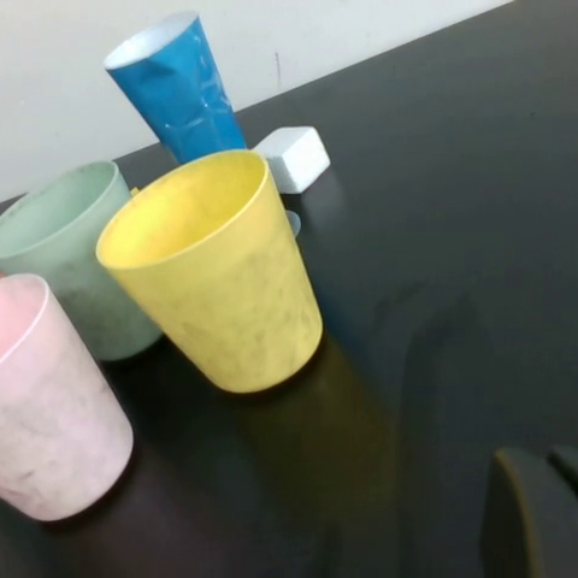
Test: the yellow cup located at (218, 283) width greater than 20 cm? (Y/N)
N
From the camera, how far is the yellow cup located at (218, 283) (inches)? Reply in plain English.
The yellow cup located at (218, 283) appears at a camera distance of 10.6 in.
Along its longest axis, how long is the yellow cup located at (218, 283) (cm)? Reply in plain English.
Measured along its longest side, the yellow cup located at (218, 283) is about 10.7 cm.
